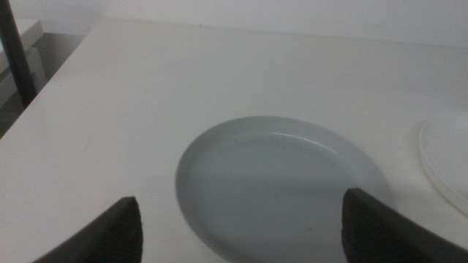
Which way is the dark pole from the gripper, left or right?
The dark pole lies to the gripper's left.
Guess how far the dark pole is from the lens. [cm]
The camera sees the dark pole at a depth of 36.5 cm.
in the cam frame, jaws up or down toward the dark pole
The gripper, to aim squarely at the dark pole, must move in the image up.
